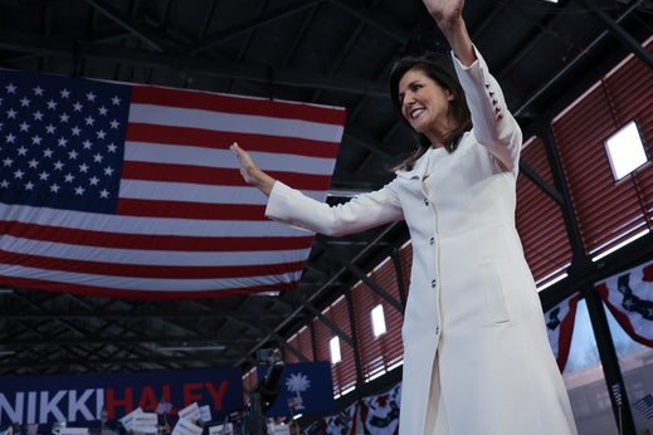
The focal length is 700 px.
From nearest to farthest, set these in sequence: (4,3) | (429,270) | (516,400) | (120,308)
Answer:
(516,400), (429,270), (4,3), (120,308)

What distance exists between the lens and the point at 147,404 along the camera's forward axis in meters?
9.43

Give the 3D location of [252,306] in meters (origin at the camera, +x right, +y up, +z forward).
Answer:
(-1.92, -2.30, 18.25)

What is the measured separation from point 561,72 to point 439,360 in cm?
796

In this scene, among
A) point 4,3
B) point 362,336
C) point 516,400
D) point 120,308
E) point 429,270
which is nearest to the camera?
point 516,400

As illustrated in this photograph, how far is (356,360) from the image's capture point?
14356mm

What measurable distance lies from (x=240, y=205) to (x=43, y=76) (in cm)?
206

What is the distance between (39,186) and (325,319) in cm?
975

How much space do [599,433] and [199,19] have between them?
7481 millimetres

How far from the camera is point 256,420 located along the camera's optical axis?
231 centimetres

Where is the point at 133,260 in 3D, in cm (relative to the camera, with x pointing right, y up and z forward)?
(-174, -39, 640)

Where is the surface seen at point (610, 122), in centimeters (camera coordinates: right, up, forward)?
(334, 112, 814)

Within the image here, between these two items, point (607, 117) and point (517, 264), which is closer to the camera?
point (517, 264)

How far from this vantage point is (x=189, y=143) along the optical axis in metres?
6.34

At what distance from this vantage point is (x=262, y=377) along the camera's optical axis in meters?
2.35

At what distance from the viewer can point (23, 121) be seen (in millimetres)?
6019

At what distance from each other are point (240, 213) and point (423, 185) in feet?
17.0

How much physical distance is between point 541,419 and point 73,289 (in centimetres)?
588

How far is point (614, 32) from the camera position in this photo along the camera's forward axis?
715 centimetres

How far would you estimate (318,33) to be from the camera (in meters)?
9.43

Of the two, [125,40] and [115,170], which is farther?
[125,40]

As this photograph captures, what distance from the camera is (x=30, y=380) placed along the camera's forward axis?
8957 millimetres

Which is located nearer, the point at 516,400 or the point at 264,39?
the point at 516,400
